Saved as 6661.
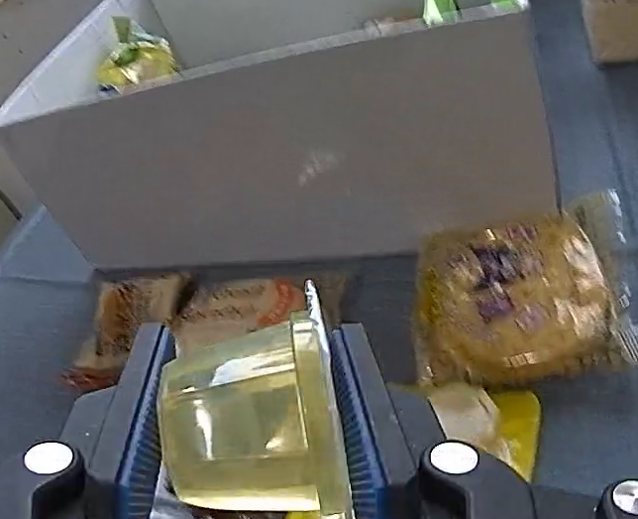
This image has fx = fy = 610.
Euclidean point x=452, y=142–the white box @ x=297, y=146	68 millimetres
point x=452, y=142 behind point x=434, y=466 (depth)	167 millimetres
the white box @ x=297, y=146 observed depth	266 millimetres
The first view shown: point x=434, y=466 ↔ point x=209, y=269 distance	277 millimetres
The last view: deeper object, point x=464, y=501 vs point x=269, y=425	point x=269, y=425
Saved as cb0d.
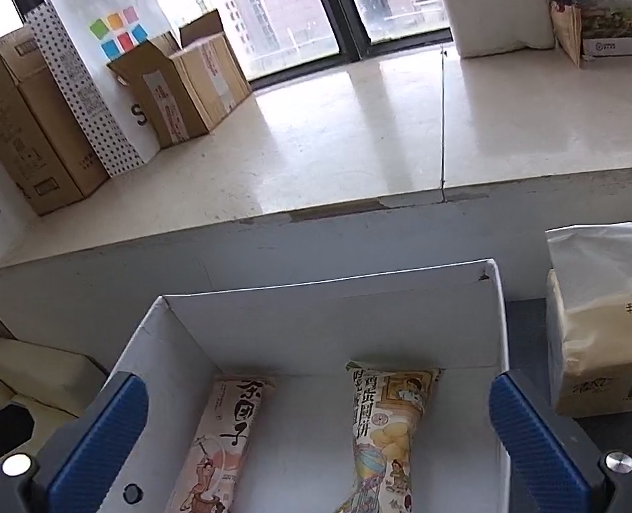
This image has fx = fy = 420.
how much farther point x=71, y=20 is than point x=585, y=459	504 millimetres
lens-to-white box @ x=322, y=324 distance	325 millimetres
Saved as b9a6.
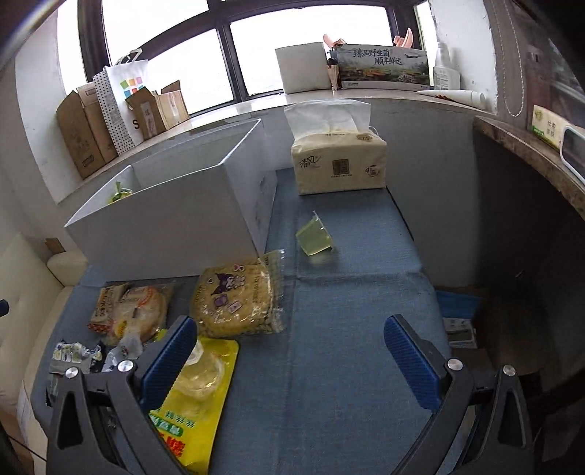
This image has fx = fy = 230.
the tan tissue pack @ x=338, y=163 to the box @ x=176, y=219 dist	222 millimetres
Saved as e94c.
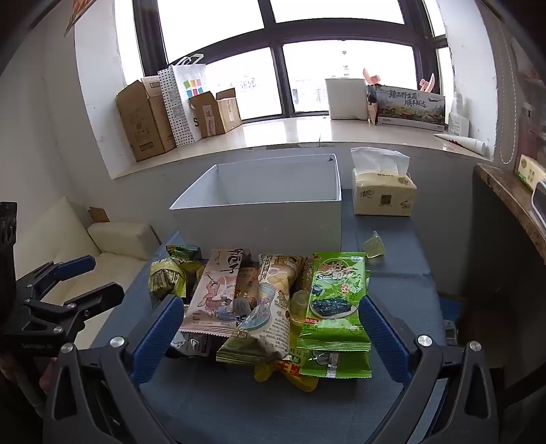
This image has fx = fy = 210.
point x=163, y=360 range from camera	241 millimetres
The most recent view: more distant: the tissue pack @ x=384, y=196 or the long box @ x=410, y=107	the long box
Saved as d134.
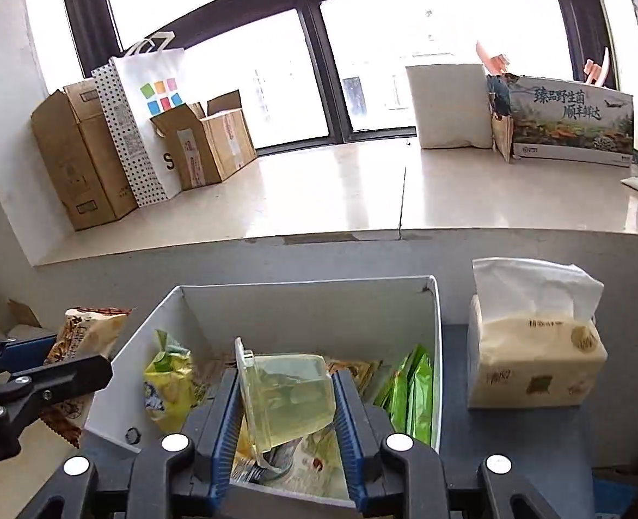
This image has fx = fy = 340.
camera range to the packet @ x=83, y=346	137 millimetres
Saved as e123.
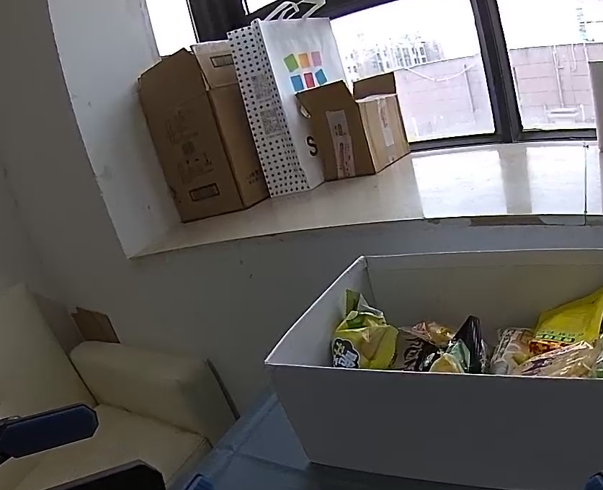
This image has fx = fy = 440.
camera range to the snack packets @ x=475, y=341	338 millimetres
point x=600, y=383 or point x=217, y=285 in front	point x=600, y=383
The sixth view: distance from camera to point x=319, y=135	958 millimetres
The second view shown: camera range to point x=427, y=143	390 millimetres
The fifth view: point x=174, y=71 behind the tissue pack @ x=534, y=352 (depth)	539 millimetres
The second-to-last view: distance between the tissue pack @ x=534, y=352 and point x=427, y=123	527 millimetres
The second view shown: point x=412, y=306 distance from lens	289 millimetres
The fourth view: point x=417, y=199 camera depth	477 millimetres
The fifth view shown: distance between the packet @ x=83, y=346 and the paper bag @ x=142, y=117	730 millimetres
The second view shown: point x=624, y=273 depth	212 millimetres
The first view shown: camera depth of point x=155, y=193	310 millimetres
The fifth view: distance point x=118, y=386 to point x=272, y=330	179 millimetres
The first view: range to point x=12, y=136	301 millimetres
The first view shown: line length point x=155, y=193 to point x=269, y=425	231 millimetres
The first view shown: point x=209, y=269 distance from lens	344 millimetres
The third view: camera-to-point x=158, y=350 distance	74 millimetres
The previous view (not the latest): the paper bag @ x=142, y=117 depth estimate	677 millimetres
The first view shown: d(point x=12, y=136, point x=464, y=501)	310 millimetres
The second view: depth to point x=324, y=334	332 millimetres
